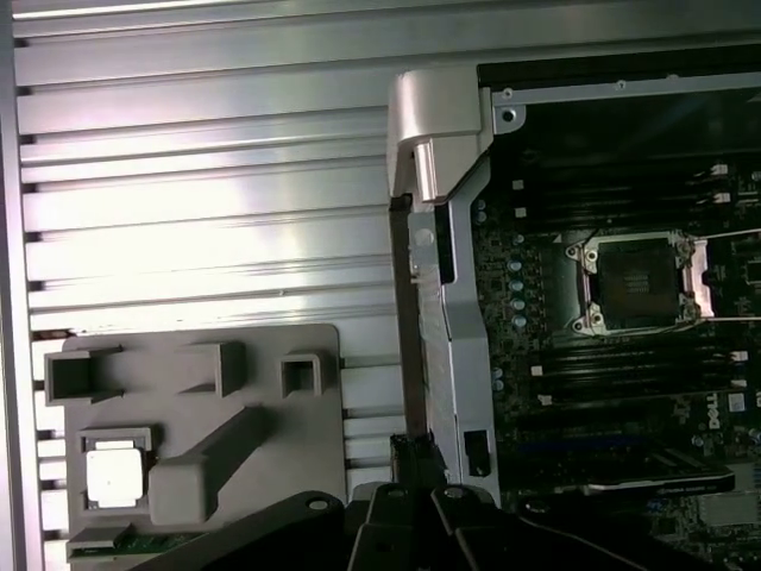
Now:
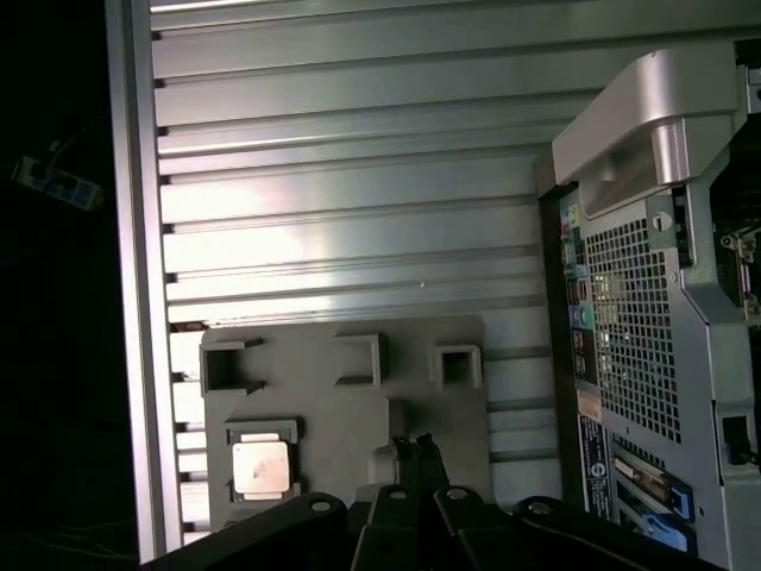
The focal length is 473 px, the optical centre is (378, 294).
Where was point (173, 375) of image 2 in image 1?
[35, 383]
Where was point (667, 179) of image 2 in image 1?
[425, 196]
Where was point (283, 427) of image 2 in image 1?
[138, 435]
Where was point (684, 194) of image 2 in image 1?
[448, 211]
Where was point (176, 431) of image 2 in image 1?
[38, 438]
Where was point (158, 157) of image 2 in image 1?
[21, 165]
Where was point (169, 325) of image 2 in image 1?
[32, 333]
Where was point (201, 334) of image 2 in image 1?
[62, 342]
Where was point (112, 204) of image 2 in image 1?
hidden
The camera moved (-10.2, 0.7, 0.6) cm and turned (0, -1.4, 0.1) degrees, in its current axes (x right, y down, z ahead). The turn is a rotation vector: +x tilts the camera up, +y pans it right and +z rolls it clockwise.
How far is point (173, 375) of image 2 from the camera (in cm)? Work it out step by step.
Same point in image 1: (35, 383)
Lens distortion: small
Without the rotation = (35, 383) rotated by (0, 1.4, -0.1) degrees = (52, 382)
Disparity in x = 52 - 173 = -121 px
Pixels from centre = 52 - 378 = -326 px
Depth = (focal length × move right - pixels from centre × move ahead) / disparity = (473 × (-10.2) - (-326) × 0.6) / (-121) = (-4824.6 - (-195.6)) / (-121) = -4629 / (-121) = 38.3 cm
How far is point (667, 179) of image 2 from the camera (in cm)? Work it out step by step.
Same point in image 1: (425, 196)
Lens distortion: small
Without the rotation = (425, 196) rotated by (0, 1.4, -0.1) degrees = (437, 196)
Disparity in x = 437 - 667 = -230 px
Pixels from centre = 437 - 378 = 59 px
Depth = (focal length × move right - pixels from centre × move ahead) / disparity = (473 × (-10.2) - 59 × 0.6) / (-230) = (-4824.6 - 35.4) / (-230) = -4860 / (-230) = 21.1 cm
